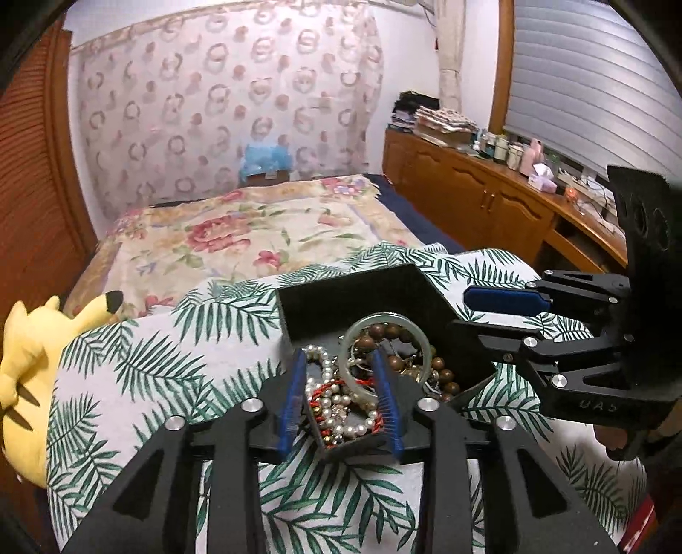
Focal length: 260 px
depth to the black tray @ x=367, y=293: 23 centimeters.
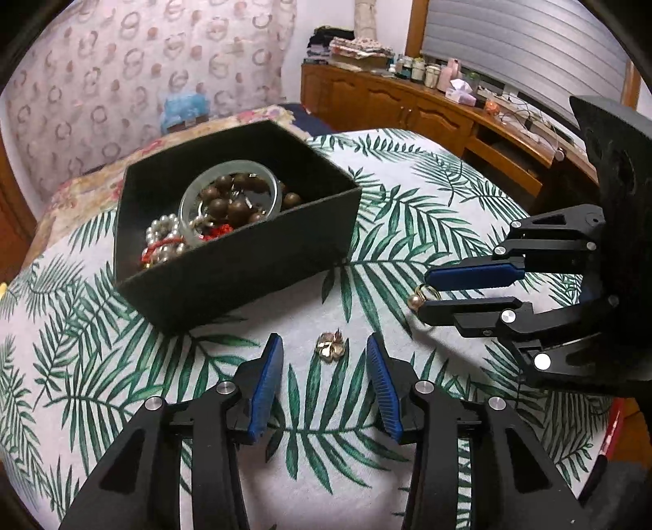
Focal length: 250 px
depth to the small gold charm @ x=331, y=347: 13 centimeters.
